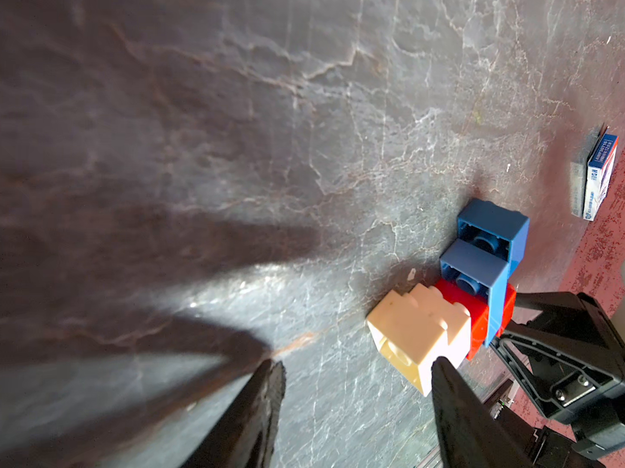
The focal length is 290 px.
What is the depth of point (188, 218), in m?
0.068
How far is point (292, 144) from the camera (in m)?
0.080
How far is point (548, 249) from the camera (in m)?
0.402
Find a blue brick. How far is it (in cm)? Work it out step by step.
Pixel: (474, 269)
Edge pixels: (455, 240), (502, 313)
Span in the image = √((502 − 455)² + (313 − 240)²) = 87 px
True span ≈ 5.0 cm
Depth = focal length × true span ÷ span in the image = 290 × 5.0 ÷ 87 = 16.7 cm
